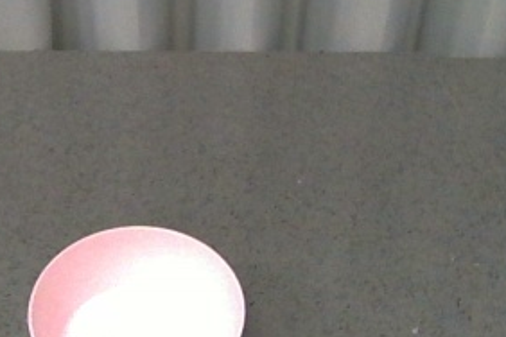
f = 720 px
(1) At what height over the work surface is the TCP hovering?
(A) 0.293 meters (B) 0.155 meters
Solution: (A)
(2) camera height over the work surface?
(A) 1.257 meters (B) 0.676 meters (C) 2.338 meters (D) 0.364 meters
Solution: (D)
